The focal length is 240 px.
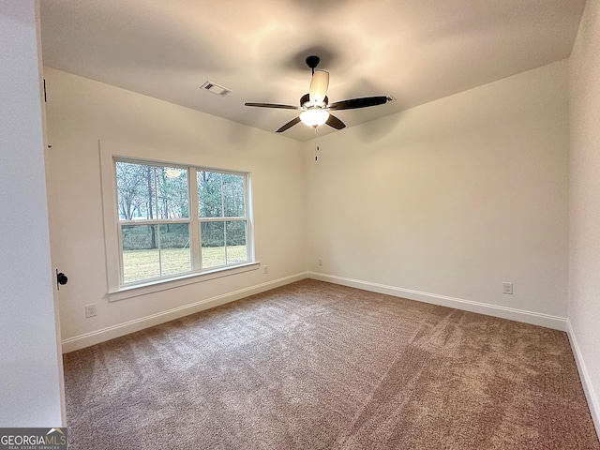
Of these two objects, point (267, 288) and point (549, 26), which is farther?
point (267, 288)

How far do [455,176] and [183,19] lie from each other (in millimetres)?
3267

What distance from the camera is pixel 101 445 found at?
1.39 metres

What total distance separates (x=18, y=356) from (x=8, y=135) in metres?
0.72

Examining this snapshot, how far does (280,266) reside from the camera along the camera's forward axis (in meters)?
4.45

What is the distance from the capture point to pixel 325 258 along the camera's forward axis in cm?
462

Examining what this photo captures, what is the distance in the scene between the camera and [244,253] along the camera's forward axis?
158 inches

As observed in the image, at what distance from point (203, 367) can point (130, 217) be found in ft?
6.18

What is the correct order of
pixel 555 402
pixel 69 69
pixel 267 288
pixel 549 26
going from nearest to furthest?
pixel 555 402, pixel 549 26, pixel 69 69, pixel 267 288

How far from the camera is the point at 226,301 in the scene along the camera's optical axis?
11.8ft

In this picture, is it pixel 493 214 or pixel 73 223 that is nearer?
pixel 73 223

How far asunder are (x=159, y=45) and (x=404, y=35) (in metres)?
2.04

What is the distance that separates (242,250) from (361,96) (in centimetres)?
280

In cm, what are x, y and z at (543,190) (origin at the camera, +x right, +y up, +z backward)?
(256, 36, -257)

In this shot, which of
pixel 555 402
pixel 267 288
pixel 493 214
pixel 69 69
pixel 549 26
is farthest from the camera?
pixel 267 288

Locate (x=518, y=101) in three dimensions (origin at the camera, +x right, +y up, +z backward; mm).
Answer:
(2391, 1347, -2668)

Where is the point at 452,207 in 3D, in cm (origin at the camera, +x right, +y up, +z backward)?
(198, 22, -317)

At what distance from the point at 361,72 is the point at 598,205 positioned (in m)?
2.14

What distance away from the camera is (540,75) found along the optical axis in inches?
100.0

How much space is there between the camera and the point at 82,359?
7.31 feet

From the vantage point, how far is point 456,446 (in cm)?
133

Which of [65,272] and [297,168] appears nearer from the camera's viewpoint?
[65,272]

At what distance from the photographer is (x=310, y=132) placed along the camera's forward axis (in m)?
4.27
